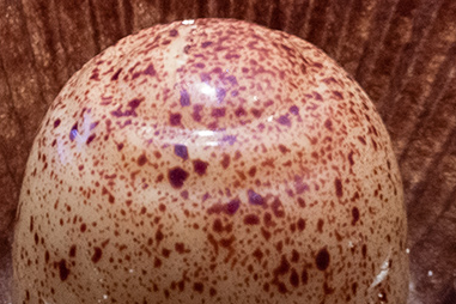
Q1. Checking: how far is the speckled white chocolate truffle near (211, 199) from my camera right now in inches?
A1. About 4.4 inches from the camera.

